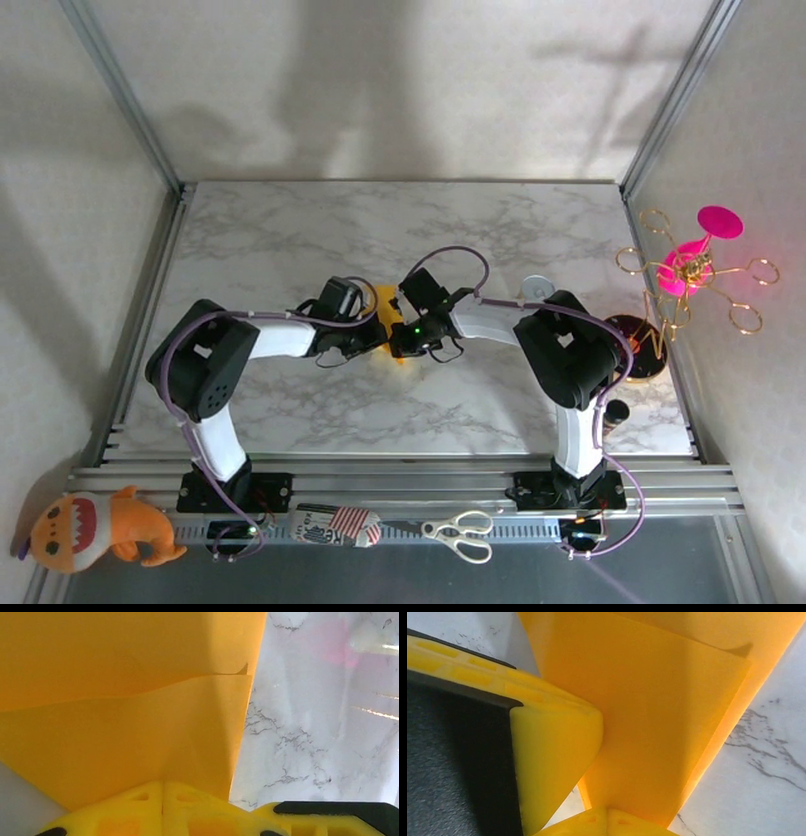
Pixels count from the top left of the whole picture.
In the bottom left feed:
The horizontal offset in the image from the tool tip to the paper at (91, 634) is 0.016 meters left.
